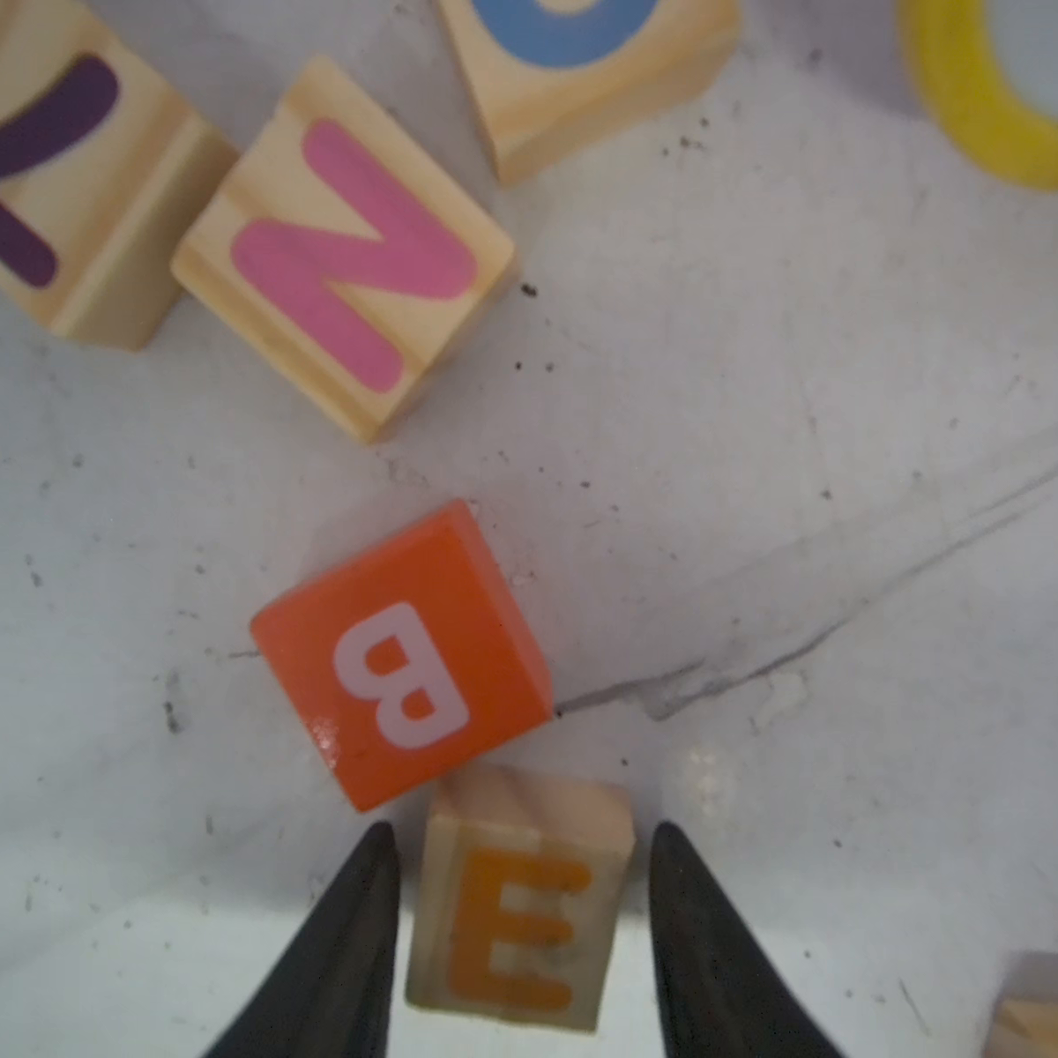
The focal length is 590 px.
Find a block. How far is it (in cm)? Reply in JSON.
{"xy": [347, 258], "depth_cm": 6.9}
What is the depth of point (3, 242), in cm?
6.8
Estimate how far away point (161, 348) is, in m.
0.084
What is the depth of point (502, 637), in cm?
7.6
